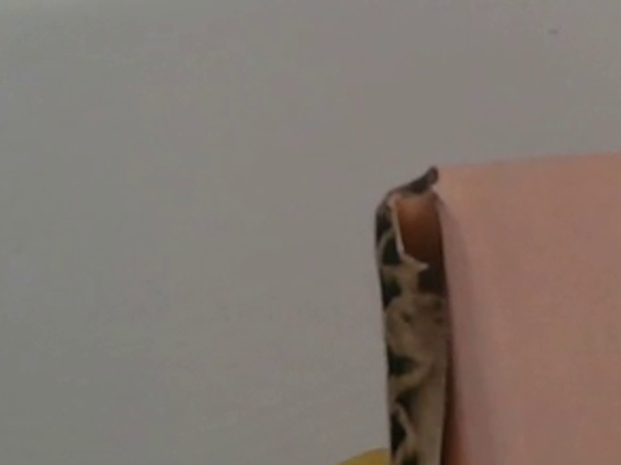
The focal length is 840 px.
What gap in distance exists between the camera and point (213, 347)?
0.200 metres

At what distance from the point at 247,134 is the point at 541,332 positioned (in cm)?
16.8

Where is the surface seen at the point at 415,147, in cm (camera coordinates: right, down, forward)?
(3.0, -2.4, 23.6)

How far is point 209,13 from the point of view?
9.32 inches

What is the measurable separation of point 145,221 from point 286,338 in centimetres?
4.4

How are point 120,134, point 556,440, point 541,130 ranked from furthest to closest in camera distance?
point 541,130 → point 120,134 → point 556,440

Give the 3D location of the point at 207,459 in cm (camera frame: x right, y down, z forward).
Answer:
(-2.2, 5.0, 19.0)

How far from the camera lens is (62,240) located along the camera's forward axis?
20.2 cm

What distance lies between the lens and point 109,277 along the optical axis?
0.659 ft

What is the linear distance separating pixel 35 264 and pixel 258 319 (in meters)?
0.052

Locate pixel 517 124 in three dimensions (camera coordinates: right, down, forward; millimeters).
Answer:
(63, -33, 249)

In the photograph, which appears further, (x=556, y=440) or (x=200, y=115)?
(x=200, y=115)

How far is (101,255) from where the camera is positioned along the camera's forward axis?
0.665 feet

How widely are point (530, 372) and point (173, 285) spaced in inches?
5.92

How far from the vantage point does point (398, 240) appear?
0.075 m

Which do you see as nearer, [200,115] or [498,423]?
[498,423]

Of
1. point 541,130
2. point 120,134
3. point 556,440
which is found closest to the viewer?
point 556,440

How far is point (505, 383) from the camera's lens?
61 millimetres

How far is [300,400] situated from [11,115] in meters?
0.098

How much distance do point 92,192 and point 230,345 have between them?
0.164ft

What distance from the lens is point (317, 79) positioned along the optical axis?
0.237 meters

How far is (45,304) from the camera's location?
0.195 metres
